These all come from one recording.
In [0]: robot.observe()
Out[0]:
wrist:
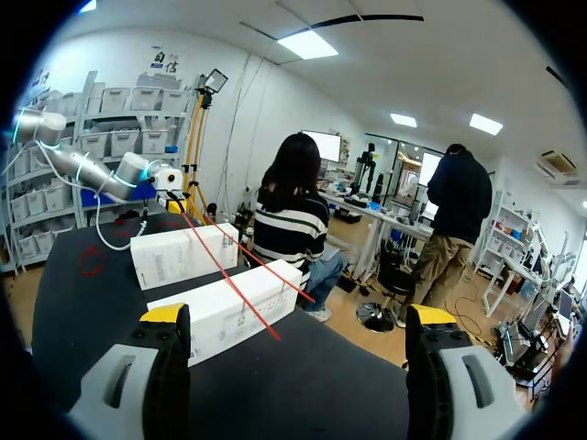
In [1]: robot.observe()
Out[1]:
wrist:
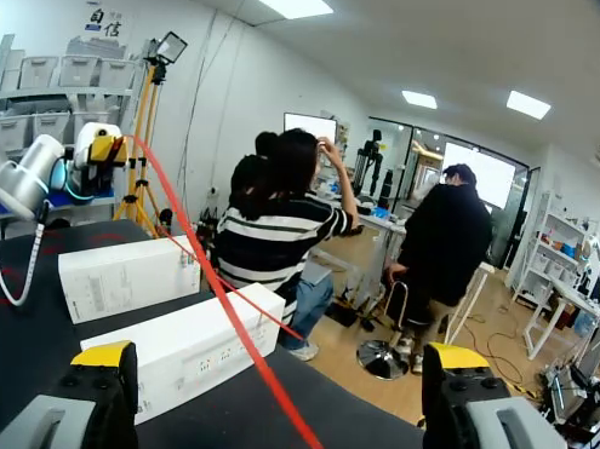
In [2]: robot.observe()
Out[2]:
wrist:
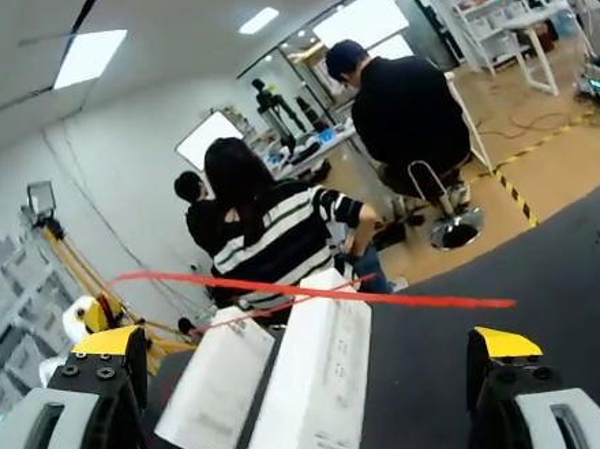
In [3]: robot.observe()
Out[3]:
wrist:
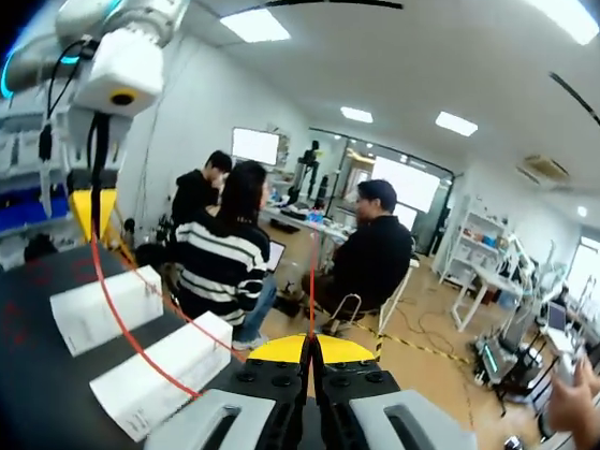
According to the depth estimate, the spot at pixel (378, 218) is 1.10 metres from the camera.
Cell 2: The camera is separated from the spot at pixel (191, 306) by 2.71 metres.
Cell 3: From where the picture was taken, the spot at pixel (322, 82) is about 3.19 metres away.
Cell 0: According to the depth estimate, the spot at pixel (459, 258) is 0.93 metres from the camera.
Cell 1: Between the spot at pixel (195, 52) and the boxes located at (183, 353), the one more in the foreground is the boxes located at (183, 353).
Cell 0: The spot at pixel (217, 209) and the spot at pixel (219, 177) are 0.49 metres apart.
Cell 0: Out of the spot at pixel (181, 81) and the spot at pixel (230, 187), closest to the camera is the spot at pixel (181, 81).
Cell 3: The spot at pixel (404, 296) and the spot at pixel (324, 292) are 1.87 metres apart.
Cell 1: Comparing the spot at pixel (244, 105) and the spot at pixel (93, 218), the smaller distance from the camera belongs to the spot at pixel (93, 218).
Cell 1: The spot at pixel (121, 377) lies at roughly 0.06 metres from the camera.
